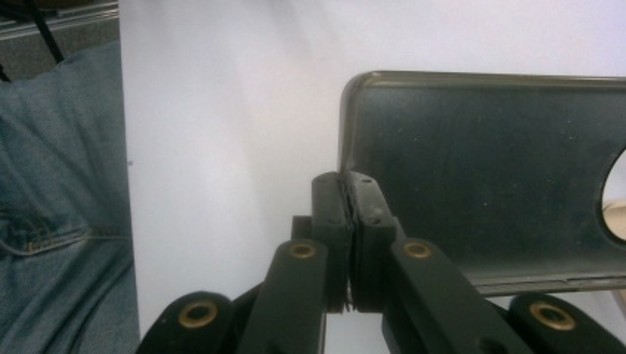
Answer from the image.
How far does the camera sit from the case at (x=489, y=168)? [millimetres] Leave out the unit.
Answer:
108
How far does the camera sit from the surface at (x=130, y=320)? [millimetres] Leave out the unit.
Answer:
207
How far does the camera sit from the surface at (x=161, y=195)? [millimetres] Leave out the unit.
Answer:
189
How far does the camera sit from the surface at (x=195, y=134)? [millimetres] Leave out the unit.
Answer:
207
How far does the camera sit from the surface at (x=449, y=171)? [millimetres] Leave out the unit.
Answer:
106
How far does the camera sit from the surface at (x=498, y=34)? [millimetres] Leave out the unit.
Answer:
251
